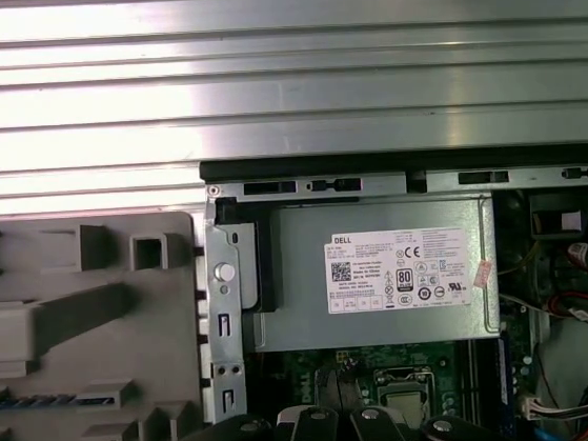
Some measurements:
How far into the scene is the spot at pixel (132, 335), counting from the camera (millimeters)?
375 millimeters
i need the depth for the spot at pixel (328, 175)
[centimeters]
21.5 centimeters
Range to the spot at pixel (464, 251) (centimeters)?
22.1 centimeters
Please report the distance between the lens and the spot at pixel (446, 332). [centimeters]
22.0 centimeters
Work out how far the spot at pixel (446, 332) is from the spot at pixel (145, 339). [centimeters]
26.8 centimeters
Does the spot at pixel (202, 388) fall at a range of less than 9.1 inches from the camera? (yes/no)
no
